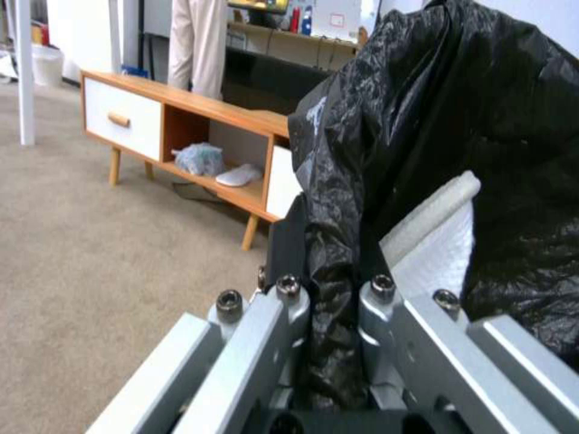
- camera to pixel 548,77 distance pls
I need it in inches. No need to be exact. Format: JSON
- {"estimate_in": 6}
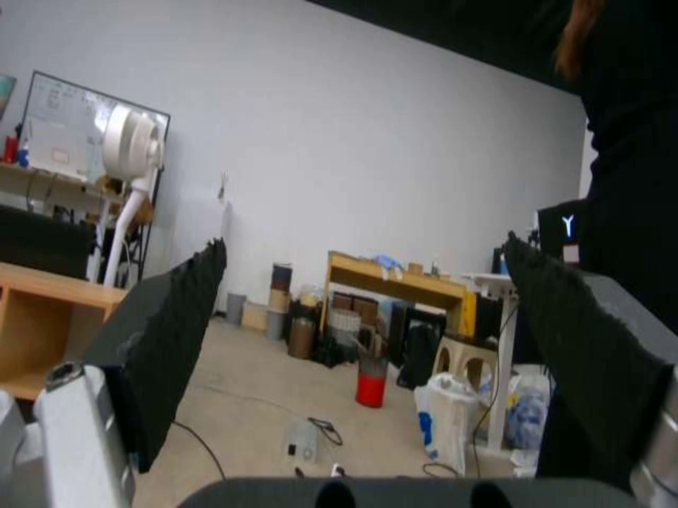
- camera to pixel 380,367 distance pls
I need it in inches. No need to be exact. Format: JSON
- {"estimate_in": 89}
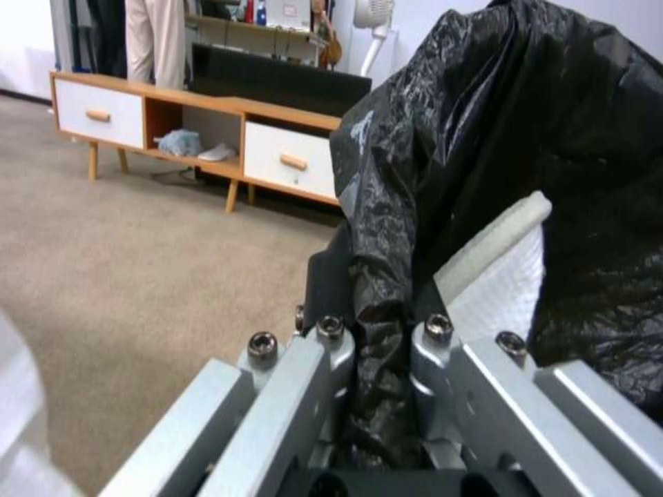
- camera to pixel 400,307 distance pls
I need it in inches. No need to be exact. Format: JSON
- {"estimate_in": 4}
